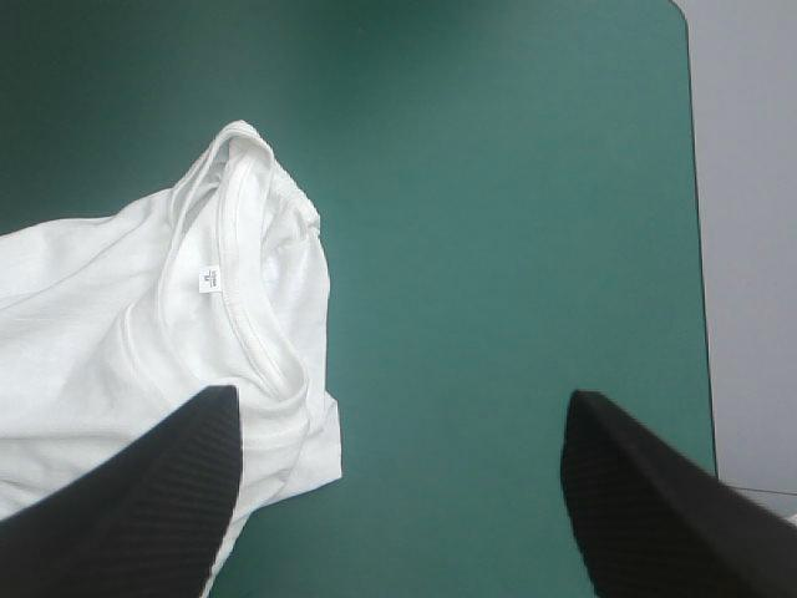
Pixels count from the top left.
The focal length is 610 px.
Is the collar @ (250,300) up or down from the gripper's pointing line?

Move the gripper down.

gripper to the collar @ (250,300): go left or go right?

Left for the collar @ (250,300).

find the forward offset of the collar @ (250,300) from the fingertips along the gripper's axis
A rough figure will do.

24 centimetres along the approach axis.

